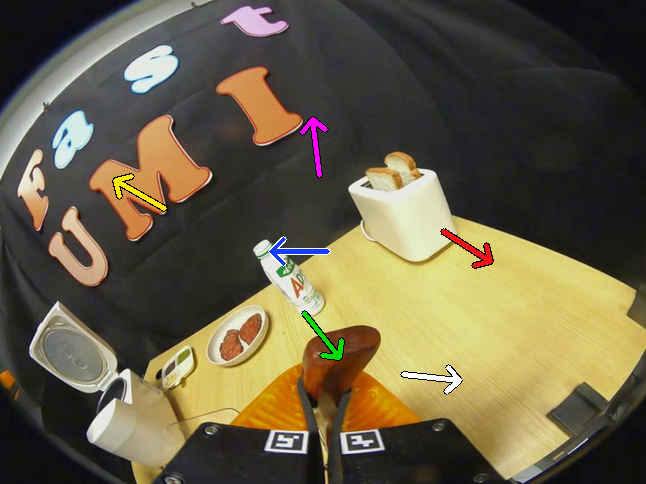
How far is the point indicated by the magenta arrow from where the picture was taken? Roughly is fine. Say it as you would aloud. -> Sixty-three centimetres.
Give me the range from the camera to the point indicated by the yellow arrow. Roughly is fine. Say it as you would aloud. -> Fifty-three centimetres.
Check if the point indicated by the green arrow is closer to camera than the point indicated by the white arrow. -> Yes.
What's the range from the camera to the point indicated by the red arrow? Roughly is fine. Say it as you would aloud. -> Thirty-four centimetres.
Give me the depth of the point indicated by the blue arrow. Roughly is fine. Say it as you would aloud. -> Forty-three centimetres.
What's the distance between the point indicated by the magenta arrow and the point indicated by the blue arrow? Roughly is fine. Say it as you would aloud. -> Forty-seven centimetres.
